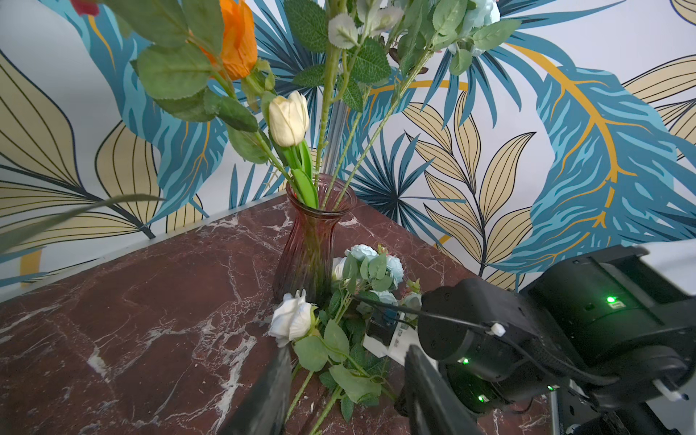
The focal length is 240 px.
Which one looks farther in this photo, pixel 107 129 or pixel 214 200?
pixel 214 200

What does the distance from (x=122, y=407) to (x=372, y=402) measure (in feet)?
1.004

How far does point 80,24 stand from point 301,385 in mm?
524

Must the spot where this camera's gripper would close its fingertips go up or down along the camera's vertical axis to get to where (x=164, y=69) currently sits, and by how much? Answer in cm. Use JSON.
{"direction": "up", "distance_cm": 14.0}

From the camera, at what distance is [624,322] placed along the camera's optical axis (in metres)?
0.172

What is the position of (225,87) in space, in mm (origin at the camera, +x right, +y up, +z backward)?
(-95, 94, -189)

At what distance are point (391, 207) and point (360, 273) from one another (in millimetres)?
379

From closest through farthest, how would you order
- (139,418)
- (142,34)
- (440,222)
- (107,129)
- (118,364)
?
(142,34), (139,418), (118,364), (107,129), (440,222)

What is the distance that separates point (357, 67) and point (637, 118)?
568 mm

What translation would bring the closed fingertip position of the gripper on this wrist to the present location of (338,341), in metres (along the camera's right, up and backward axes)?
(-0.014, -0.123, -0.267)

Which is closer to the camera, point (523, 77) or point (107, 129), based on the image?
point (107, 129)

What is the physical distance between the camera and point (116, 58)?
340 mm

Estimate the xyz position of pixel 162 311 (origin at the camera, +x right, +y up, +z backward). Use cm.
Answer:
(-28.6, -13.7, -37.6)

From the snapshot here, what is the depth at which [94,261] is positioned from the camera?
16.26 inches

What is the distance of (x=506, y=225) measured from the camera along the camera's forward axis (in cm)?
61.7

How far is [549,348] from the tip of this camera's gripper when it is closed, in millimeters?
187

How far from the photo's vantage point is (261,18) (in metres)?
0.471

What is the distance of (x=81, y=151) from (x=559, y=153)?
0.848 metres

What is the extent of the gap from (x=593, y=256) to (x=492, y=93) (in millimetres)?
448

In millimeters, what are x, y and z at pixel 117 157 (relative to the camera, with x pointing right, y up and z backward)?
(-370, 90, -392)

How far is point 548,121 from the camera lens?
503 mm

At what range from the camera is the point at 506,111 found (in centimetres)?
53.8

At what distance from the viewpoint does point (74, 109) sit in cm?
33.1

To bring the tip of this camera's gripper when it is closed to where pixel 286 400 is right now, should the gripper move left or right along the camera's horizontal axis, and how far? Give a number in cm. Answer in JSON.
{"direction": "left", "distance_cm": 2.2}

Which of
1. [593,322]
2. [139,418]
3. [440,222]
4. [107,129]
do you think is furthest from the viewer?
[440,222]

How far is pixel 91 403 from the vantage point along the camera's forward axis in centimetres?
28.0

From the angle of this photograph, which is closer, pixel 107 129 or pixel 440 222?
pixel 107 129
